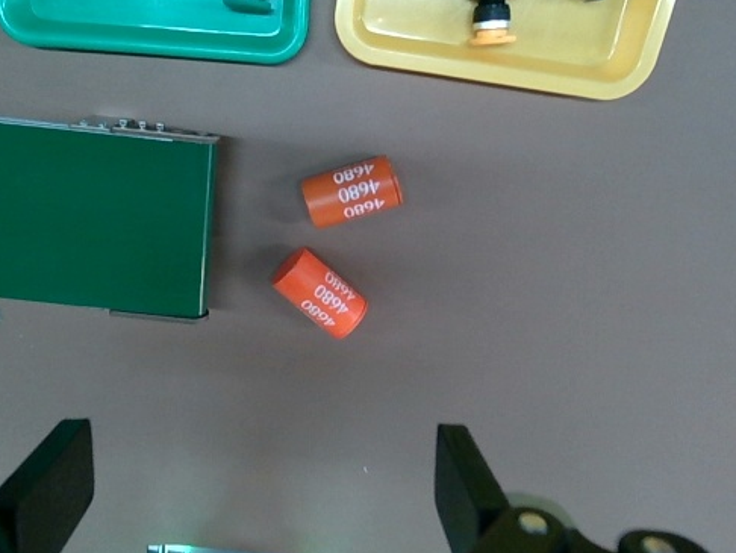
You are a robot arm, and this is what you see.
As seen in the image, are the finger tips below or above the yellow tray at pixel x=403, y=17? Below.
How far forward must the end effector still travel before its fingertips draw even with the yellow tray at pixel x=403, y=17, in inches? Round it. 14 in.
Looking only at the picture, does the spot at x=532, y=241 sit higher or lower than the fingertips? Higher.
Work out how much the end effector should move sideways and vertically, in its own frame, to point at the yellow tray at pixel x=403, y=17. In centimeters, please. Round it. 9 cm to the right, then 19 cm up.
